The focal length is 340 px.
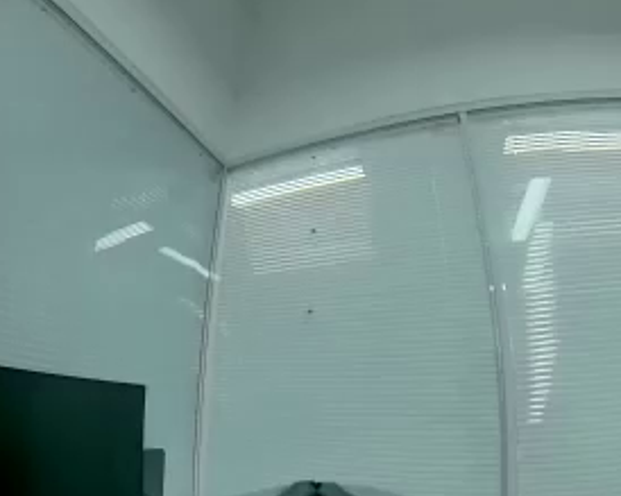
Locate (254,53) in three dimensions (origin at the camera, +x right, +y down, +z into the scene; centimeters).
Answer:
(-27.6, -101.3, 169.8)

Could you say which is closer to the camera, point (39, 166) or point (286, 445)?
point (39, 166)

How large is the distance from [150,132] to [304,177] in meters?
0.568

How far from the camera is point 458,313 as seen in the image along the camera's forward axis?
87.4 centimetres

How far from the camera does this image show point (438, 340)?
86.8 centimetres

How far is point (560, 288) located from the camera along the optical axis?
79.4 centimetres

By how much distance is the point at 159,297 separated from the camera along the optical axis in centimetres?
107.8

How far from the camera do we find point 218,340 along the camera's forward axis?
113.6 cm

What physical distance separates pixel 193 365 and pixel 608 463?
51.79 inches

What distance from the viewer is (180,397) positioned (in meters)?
1.069

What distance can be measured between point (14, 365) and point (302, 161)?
1.097 metres

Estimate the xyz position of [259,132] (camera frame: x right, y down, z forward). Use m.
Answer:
(-0.212, -0.493, 1.445)

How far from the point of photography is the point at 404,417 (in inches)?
32.29

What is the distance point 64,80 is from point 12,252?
1.720 ft

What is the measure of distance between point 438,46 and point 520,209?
771 mm

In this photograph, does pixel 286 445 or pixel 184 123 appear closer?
pixel 286 445

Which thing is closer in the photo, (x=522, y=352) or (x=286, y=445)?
(x=522, y=352)

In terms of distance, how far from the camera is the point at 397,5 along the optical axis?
1.447 meters

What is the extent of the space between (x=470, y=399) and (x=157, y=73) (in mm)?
1502

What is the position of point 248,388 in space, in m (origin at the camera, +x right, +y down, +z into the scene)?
(-0.203, 0.450, 1.025)

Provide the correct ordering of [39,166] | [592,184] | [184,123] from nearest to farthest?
[39,166] < [592,184] < [184,123]

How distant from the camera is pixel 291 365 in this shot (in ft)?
3.277

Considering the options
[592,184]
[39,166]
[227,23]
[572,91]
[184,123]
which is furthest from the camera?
[227,23]
